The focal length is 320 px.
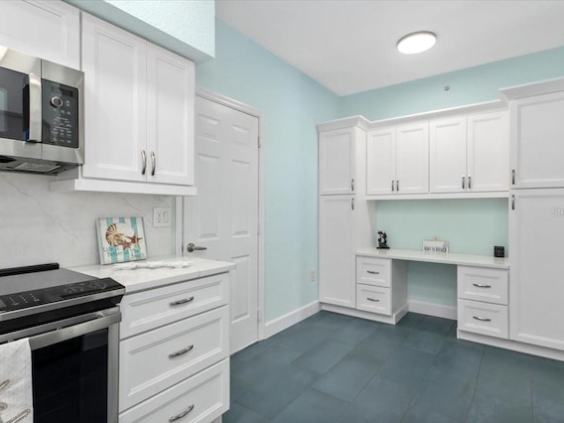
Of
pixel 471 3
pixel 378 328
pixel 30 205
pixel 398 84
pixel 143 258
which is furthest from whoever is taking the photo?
pixel 398 84

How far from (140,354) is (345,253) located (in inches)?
105

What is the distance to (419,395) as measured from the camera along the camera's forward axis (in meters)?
2.13

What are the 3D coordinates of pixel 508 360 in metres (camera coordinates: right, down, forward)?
(1.88, 1.24, 2.62)

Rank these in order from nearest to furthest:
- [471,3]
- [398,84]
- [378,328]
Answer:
[471,3] < [378,328] < [398,84]

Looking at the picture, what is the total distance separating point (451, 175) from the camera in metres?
3.35

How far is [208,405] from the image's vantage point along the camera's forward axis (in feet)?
5.62

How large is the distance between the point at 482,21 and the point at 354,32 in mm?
1039

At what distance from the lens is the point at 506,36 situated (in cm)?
287

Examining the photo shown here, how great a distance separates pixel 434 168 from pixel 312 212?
1431 millimetres

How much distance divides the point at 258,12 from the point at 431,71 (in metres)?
2.19

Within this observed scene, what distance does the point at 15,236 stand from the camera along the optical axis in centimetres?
152

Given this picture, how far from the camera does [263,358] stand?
8.65 ft

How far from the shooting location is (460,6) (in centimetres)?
245

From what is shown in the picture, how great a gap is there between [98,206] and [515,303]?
3352mm

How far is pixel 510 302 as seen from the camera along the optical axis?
2793 mm

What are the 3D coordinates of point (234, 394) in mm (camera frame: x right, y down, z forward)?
(-316, 1231, 2135)

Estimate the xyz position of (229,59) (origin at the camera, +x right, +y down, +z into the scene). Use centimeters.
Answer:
(-44, -130, 272)

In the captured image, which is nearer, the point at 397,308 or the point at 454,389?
the point at 454,389

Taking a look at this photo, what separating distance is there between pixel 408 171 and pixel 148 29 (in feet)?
9.63

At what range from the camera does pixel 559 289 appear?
8.52ft

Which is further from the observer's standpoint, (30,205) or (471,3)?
(471,3)

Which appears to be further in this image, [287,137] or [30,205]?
[287,137]
